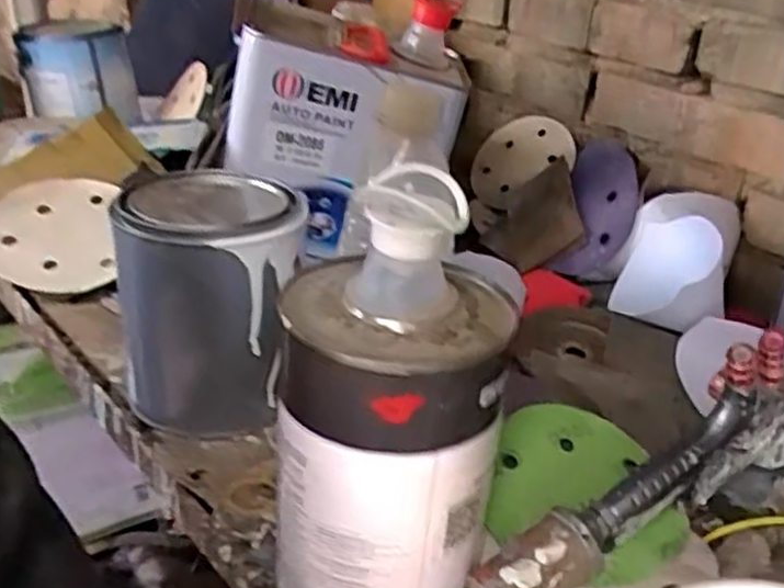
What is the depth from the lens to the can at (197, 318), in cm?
48.7
